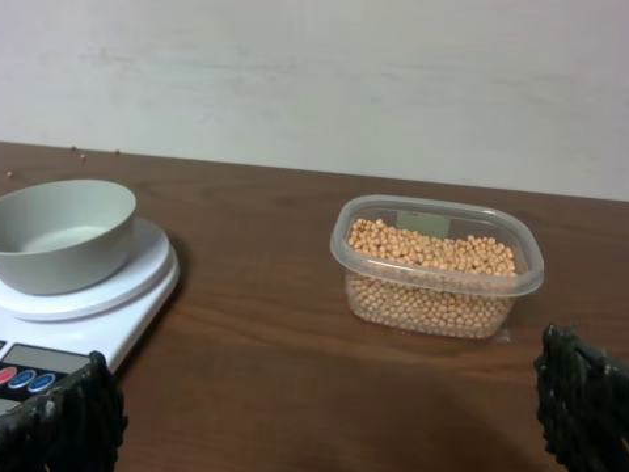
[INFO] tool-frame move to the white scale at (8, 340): left by 22 cm, then down by 12 cm, then forward by 17 cm
